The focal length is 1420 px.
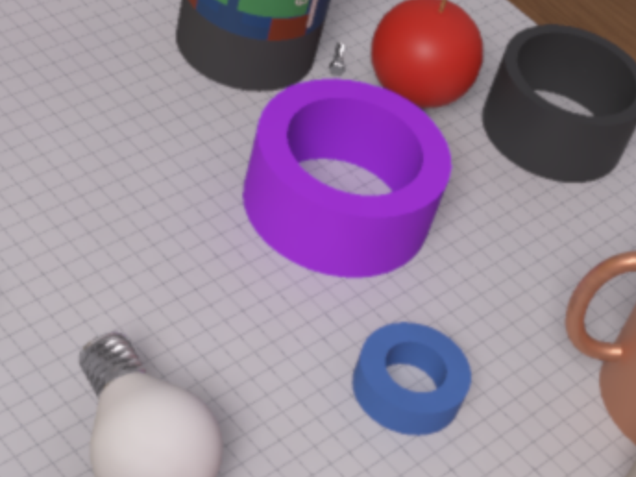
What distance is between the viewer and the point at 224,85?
85.5cm

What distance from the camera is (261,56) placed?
837mm

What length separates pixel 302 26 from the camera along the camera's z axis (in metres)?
0.832

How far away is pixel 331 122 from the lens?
2.649 feet

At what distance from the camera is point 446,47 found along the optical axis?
83.3 centimetres
